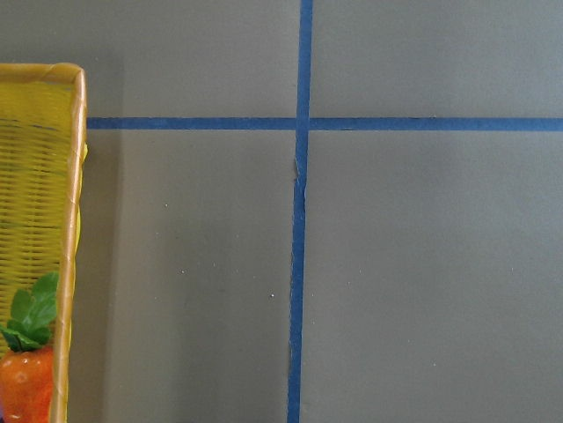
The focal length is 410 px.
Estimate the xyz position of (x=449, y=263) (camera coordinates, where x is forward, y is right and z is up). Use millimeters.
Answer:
(320, 131, -42)

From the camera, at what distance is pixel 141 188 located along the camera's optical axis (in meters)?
0.34

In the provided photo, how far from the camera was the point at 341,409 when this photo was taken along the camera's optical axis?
32.6 centimetres

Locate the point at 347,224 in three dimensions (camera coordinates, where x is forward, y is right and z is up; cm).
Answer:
(32.9, 5.2, -1.1)

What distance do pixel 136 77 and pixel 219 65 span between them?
0.07 m

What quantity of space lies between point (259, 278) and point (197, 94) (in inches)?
6.38

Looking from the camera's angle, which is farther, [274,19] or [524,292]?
[274,19]

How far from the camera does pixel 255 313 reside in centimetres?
33.5

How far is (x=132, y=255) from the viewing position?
0.34 m

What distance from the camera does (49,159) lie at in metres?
0.35

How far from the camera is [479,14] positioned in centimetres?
32.1

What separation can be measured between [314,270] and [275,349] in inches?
2.84

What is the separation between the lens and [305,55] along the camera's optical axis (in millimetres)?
335

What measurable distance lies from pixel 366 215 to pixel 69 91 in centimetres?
24.3

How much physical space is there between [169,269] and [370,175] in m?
0.18

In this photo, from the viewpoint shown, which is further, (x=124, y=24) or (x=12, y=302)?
(x=124, y=24)

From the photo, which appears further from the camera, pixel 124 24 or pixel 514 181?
pixel 124 24

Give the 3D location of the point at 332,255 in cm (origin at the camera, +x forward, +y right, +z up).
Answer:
(33.0, 4.1, -3.6)

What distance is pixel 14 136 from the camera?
0.35 meters

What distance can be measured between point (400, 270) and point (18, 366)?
0.995ft

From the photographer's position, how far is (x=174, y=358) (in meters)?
0.34
